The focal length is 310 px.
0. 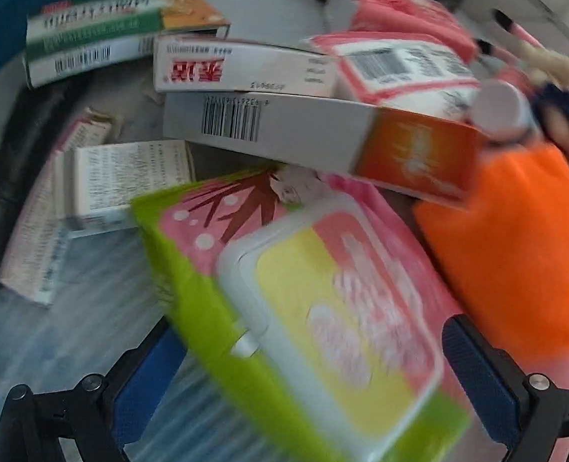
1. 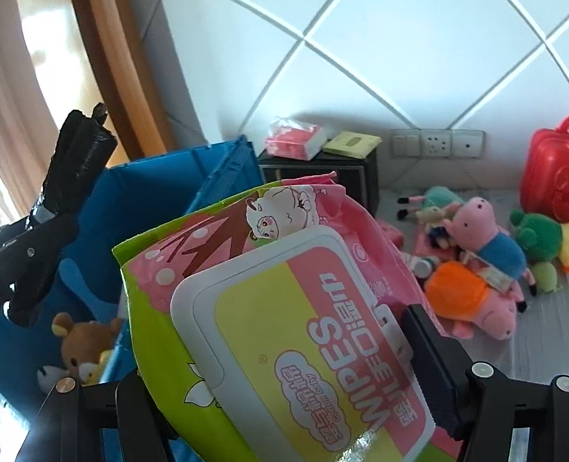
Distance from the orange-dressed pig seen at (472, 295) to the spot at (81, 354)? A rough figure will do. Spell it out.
sixty-three centimetres
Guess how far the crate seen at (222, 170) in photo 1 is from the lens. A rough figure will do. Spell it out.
forty-six centimetres
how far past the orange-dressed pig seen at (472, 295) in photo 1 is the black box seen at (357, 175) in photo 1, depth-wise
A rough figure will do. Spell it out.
twenty centimetres
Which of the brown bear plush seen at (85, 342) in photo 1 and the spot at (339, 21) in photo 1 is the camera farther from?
the spot at (339, 21) in photo 1
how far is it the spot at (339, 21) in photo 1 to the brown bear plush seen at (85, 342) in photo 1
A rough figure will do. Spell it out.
seventy-eight centimetres
